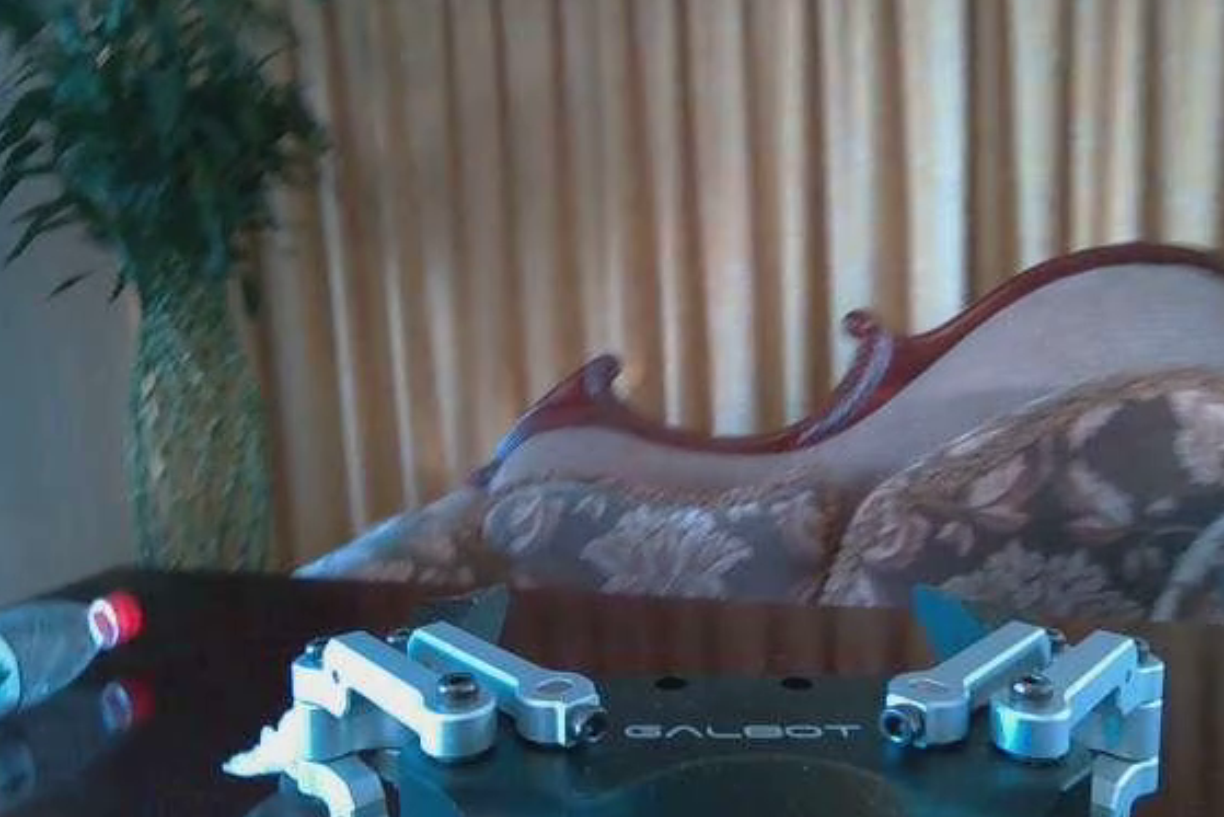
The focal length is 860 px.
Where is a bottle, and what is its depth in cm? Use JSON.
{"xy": [36, 645], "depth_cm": 54.4}
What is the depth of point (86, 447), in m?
2.67
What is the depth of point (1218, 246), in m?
2.07
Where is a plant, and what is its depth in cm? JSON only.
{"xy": [134, 42], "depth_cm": 183.4}
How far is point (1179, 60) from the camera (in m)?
2.05
